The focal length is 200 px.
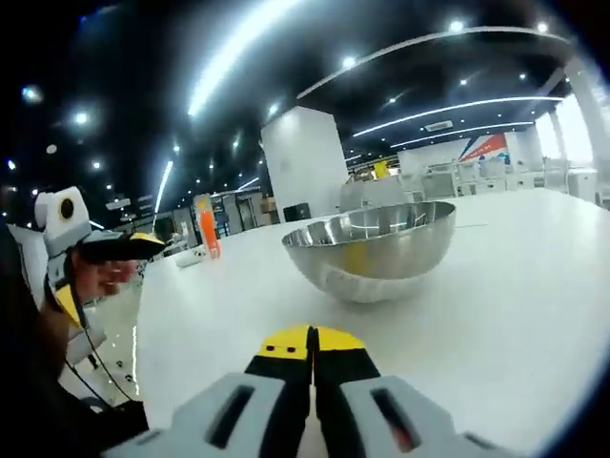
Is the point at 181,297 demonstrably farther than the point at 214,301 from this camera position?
Yes

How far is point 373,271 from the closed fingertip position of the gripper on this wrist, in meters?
0.046

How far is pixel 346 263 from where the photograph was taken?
15.1cm

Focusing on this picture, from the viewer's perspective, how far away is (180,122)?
8.361ft

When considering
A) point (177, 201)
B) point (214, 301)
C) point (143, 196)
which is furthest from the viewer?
point (177, 201)

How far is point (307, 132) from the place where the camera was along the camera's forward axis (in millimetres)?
3048

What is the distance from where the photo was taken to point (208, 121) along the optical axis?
9.439 feet

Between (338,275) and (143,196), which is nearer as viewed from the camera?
(338,275)

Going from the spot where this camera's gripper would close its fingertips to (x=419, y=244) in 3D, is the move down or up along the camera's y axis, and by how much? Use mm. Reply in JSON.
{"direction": "up", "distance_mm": 45}

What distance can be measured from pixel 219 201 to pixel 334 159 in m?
4.179

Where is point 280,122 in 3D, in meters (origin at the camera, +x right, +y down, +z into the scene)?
(-0.594, -1.947, 3.210)

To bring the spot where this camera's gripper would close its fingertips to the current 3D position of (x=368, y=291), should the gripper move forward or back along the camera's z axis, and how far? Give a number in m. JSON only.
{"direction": "forward", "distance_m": 0.037}

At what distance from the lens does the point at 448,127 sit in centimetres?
472.2

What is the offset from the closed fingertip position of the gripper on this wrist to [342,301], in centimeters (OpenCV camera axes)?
(2.7, 3.9, 12.7)

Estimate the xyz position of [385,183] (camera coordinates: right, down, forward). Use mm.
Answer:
(823, -545, 2168)

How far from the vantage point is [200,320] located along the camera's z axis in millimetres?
261

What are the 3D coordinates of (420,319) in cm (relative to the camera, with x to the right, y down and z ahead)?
(10.9, 9.0, 17.1)

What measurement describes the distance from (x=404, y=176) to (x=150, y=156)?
480.4 cm

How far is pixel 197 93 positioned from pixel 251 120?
5.279 ft

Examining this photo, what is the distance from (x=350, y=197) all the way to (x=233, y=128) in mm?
2766

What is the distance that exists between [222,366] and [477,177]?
257.3 cm

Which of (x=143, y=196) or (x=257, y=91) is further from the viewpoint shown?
(x=143, y=196)

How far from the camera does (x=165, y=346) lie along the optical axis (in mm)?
184

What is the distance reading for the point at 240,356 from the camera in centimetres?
17.4

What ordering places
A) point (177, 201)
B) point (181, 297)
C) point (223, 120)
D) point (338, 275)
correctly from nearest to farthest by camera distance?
point (338, 275) → point (181, 297) → point (223, 120) → point (177, 201)

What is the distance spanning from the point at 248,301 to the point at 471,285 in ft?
1.094

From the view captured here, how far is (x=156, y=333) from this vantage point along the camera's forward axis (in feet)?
0.709
